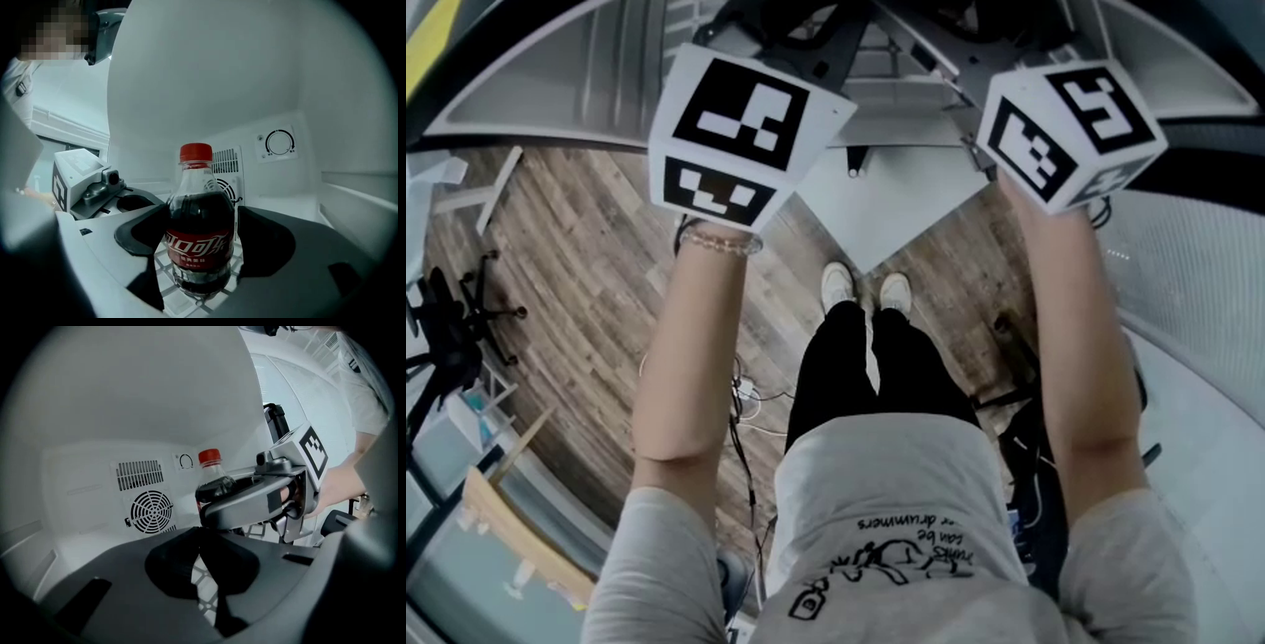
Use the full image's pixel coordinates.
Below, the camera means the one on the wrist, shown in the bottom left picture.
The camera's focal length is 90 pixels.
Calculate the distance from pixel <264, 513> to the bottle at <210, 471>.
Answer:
About 7.4 cm.
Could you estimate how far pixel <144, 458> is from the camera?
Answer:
About 16.1 cm.
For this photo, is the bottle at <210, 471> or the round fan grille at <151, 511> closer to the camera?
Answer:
The bottle.
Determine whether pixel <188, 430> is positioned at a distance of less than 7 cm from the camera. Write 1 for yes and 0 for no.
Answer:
0
